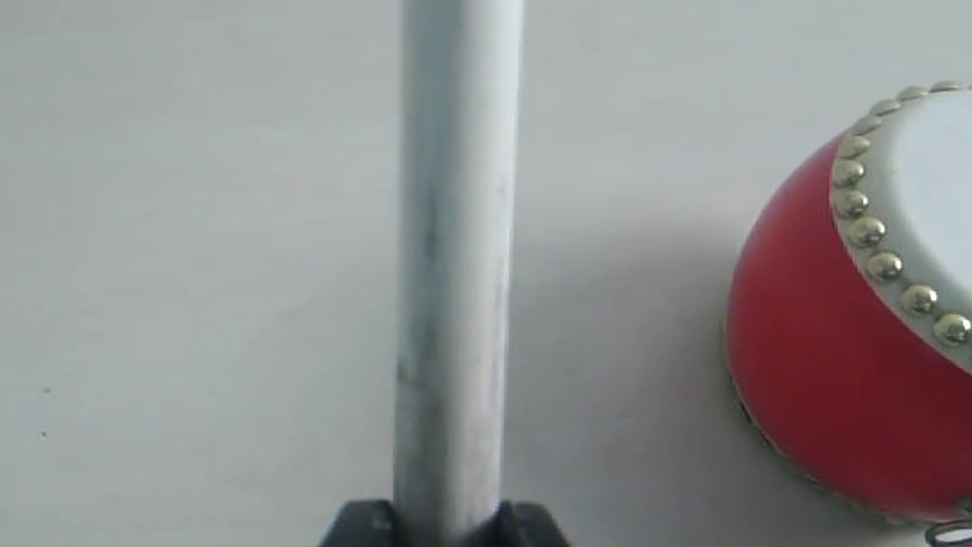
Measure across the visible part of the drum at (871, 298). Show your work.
Actual size ≈ 13.3 cm
Endpoints: (871, 108), (871, 510)
Apparent size = 510 - 108 = 402 px
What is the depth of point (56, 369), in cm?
30.6
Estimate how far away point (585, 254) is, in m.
0.363
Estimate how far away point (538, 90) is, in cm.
41.0
